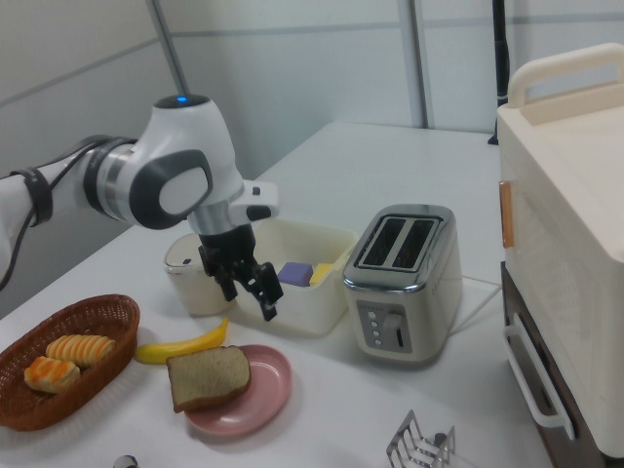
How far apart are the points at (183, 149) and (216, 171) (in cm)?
5.9
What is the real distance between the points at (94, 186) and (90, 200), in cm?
2.7
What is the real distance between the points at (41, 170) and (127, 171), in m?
0.109
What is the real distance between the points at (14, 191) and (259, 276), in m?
0.323
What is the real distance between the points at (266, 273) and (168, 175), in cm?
21.9
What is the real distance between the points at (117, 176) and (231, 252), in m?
0.199
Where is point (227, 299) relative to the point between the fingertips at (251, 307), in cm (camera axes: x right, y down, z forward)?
-3.9, -1.0, 2.0
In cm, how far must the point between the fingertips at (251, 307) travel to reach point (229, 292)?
4.6
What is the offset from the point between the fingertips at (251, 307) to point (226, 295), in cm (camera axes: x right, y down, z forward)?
-4.0, -1.7, 1.6
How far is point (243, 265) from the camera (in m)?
0.838
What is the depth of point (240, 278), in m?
0.851
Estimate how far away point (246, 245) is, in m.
0.826
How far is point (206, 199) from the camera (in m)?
0.760
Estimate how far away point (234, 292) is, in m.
0.948
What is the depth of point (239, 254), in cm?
82.4
